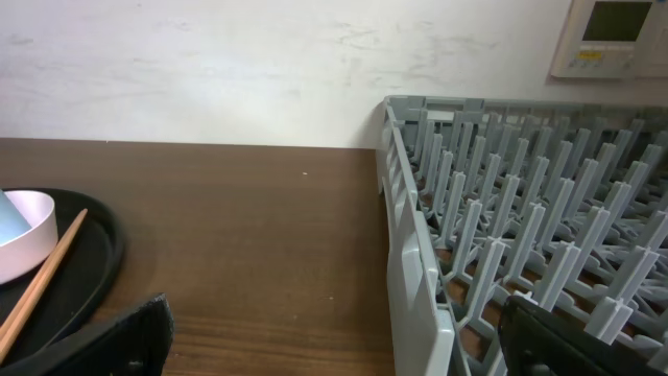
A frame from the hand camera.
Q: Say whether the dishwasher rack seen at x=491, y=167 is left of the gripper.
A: No
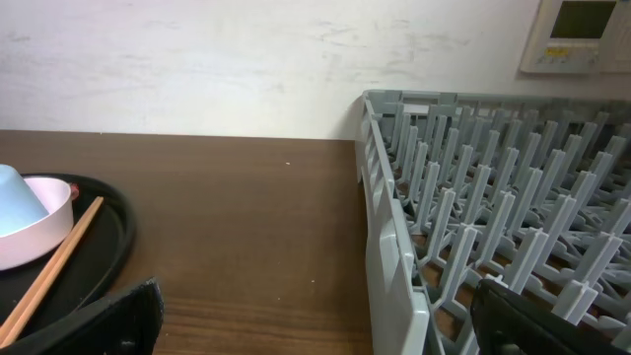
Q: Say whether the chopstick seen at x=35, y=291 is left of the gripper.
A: Yes
